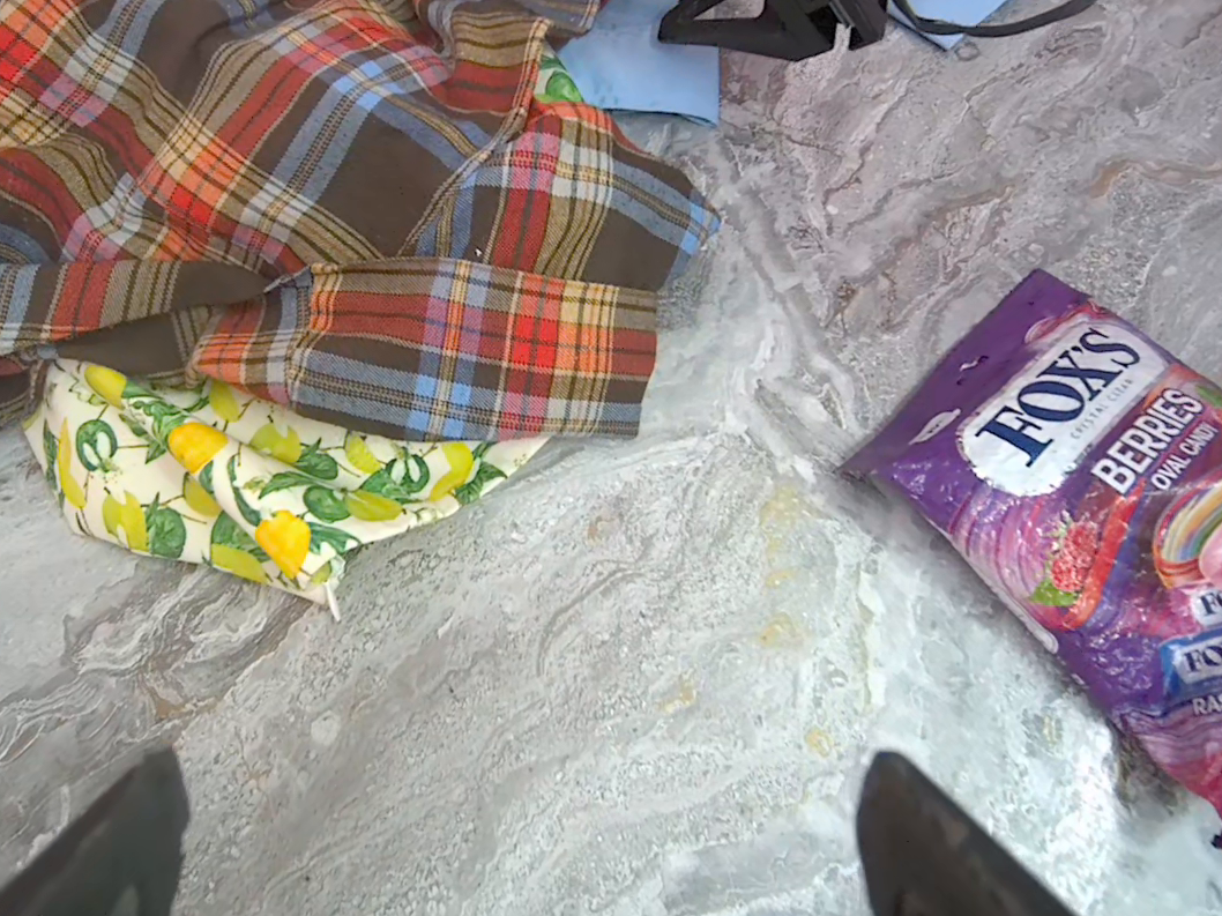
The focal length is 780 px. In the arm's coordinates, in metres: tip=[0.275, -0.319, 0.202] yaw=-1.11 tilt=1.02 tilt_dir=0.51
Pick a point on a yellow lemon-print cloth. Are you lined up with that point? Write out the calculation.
Yellow lemon-print cloth: at (235, 476)
Spot straight below the gripper: (567, 841)
Offset right in the image ≈ -0.109 m
Offset up in the image ≈ 0.103 m
Image right, in the arm's axes = (cos(yaw), sin(yaw)) = (cos(-1.11), sin(-1.11)) = (0.445, -0.896)
Image up, in the arm's axes = (-sin(yaw), cos(yaw)) = (0.896, 0.445)
Move = offset right × image right + offset up × image up = -0.109 × (0.445, -0.896) + 0.103 × (0.896, 0.445) = (0.044, 0.143) m
Target = tip + move = (0.275, -0.319) + (0.044, 0.143) = (0.319, -0.176) m
Distance to move = √(0.044² + 0.143²) = 0.150 m
Lined up (within 0.02 m)? 0.150 ≥ 0.02, so no
